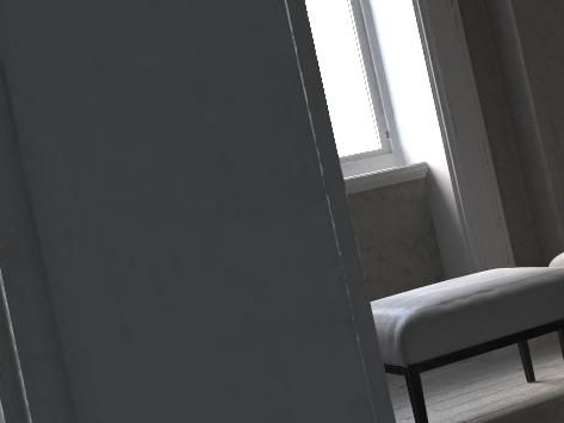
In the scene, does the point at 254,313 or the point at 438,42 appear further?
the point at 438,42

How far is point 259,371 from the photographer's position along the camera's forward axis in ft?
1.97

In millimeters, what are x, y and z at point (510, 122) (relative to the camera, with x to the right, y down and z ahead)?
(1024, -401, 4709)

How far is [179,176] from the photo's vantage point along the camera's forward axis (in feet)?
1.93

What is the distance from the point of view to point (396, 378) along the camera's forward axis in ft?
15.2

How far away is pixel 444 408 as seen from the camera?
3929 mm

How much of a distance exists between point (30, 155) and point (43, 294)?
0.08 metres

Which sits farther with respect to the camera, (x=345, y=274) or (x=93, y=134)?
(x=345, y=274)

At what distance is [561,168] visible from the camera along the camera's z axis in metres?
4.57

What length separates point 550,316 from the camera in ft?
11.2

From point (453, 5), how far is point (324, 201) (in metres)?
4.16

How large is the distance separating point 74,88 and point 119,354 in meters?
0.14

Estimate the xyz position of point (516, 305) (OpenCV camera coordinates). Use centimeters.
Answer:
(75, 30, 337)

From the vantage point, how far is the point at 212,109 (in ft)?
1.96

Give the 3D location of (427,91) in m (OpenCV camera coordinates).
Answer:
(0.64, -0.53, 4.61)

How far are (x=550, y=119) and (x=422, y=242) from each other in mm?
780

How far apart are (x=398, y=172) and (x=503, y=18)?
816 millimetres

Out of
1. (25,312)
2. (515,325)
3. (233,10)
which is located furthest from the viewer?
(515,325)

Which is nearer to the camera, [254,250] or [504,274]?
[254,250]

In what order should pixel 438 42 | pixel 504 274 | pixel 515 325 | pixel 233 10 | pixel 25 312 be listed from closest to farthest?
pixel 25 312 → pixel 233 10 → pixel 515 325 → pixel 504 274 → pixel 438 42

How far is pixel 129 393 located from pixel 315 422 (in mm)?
111

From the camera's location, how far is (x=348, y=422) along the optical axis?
24.4 inches

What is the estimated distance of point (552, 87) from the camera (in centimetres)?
459
